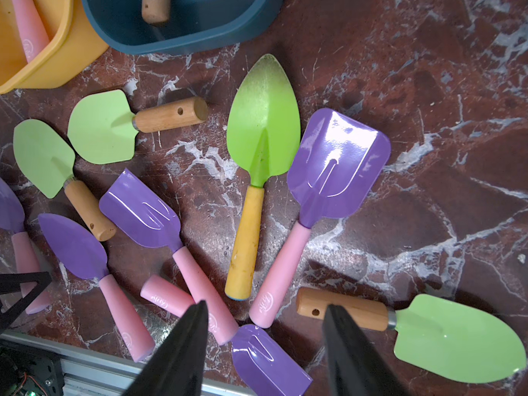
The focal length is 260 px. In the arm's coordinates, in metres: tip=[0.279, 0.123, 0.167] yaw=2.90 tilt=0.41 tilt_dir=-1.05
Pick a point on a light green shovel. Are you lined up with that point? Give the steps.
Light green shovel: pixel (454, 341)
Where the gripper would land: (312, 197)
Gap right in the picture ≈ 0.128 m
Gap up in the picture ≈ -0.115 m
Picture right, in the arm's axes = (cos(yaw), sin(yaw)) = (cos(2.90), sin(2.90)) = (-0.971, 0.239)
Picture up, in the arm's axes = (-sin(yaw), cos(yaw)) = (-0.239, -0.971)
Move = gap right × picture right + gap up × picture up = 0.128 × (-0.971, 0.239) + (-0.115) × (-0.239, -0.971) = (-0.097, 0.142) m
Target = tip + move = (0.279, 0.123) + (-0.097, 0.142) = (0.182, 0.265) m
Length of the move = √((-0.097)² + 0.142²) = 0.172 m
Lined up (within 0.02 m)? 0.172 ≥ 0.02, so no
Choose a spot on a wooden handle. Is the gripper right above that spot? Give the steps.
Wooden handle: pixel (184, 113)
Where the gripper would land: (312, 197)
Gap right in the picture ≈ -0.114 m
Gap up in the picture ≈ 0.071 m
Picture right, in the arm's axes = (cos(yaw), sin(yaw)) = (cos(2.90), sin(2.90)) = (-0.971, 0.239)
Picture up, in the arm's axes = (-sin(yaw), cos(yaw)) = (-0.239, -0.971)
Move = gap right × picture right + gap up × picture up = -0.114 × (-0.971, 0.239) + 0.071 × (-0.239, -0.971) = (0.094, -0.096) m
Target = tip + move = (0.279, 0.123) + (0.094, -0.096) = (0.373, 0.027) m
Length of the move = √(0.094² + (-0.096)²) = 0.134 m
Lined up (within 0.02 m)? 0.134 ≥ 0.02, so no
